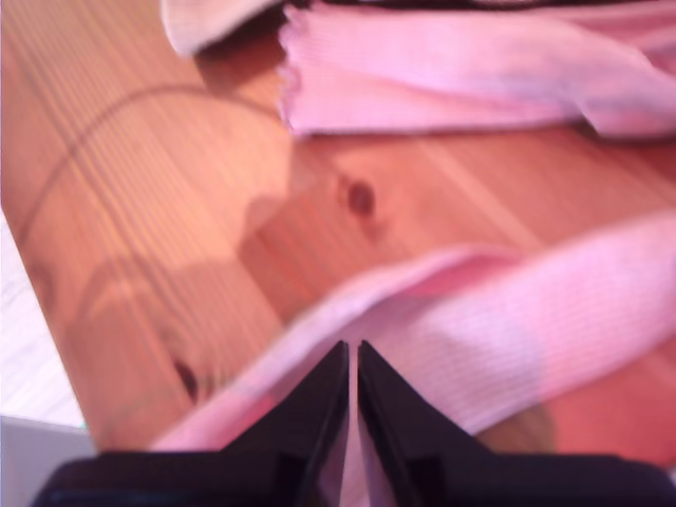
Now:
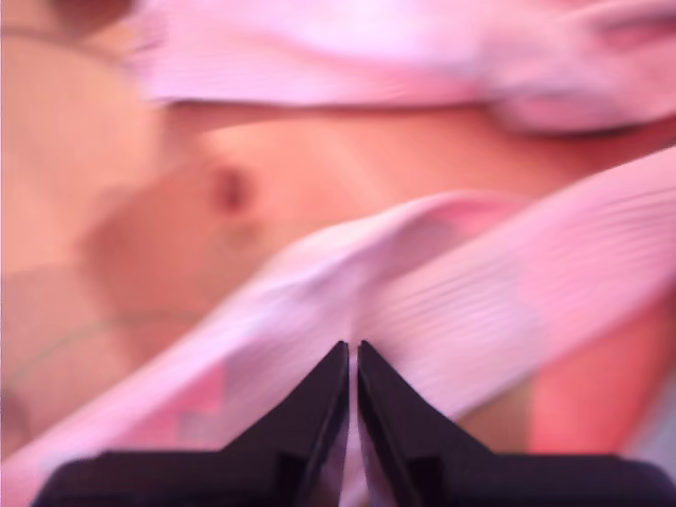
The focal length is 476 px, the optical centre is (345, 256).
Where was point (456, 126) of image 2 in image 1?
[551, 141]
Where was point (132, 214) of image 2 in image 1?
[277, 223]
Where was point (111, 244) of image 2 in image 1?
[260, 246]
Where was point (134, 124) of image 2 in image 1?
[277, 154]
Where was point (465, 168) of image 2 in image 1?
[561, 175]
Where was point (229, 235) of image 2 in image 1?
[357, 236]
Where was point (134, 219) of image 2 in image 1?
[279, 226]
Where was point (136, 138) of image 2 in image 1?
[279, 165]
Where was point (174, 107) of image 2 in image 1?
[310, 139]
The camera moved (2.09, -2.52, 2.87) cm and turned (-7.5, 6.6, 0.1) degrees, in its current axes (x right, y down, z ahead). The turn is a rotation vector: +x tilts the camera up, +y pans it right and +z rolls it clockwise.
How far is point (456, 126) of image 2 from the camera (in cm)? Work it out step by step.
In image 1: (551, 141)
Lens distortion: small
Corrected for the turn = (551, 141) rotated by (7.5, -6.6, -0.1) degrees = (495, 79)
Shift in y = 79 − 126 = -47 px
Pixels from centre = 79 − 256 = -177 px
Depth = (focal length × move down − pixels from centre × move ahead) / shift = (476 × (-2.52) − (-177) × 2.87) / (-47) = (-1199.52 − (-507.99)) / (-47) = -691.53 / (-47) = 14.7 cm
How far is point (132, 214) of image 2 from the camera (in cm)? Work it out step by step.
In image 1: (277, 223)
Lens distortion: small
Corrected for the turn = (277, 223) rotated by (7.5, -6.6, -0.1) degrees = (218, 158)
Shift in x = 218 − 132 = 86 px
Pixels from centre = 218 − 345 = -127 px
Depth = (focal length × move right − pixels from centre × move ahead) / shift = (476 × 2.09 − (-127) × 2.87) / 86 = (994.84 − (-364.49)) / 86 = 1359.33 / 86 = 15.8 cm
